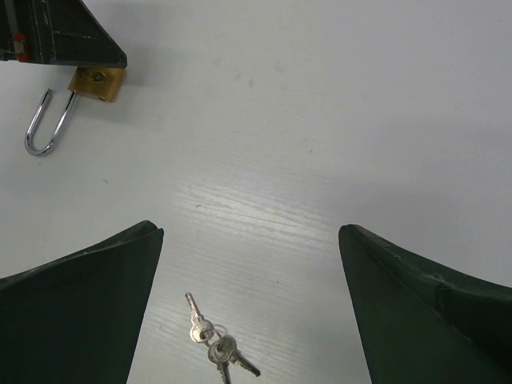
**As the camera sees it, are both 'the gripper isn't right of the key seen at (202, 331)' and 'the key seen at (202, 331) isn't left of the gripper' true?**
No.

**Scanning upward from the bottom edge of the image, which of the curved steel shackle seen at (56, 138) or the key seen at (202, 331) do you hit last?**
The curved steel shackle.

**In the camera image, which one lacks the other on its left side: the key seen at (202, 331) or the brass padlock seen at (94, 83)?**
The brass padlock.

**When a scanner sweeps this picture from top to bottom, does it reach the key seen at (202, 331) earlier than the curved steel shackle seen at (56, 138)?**
No.

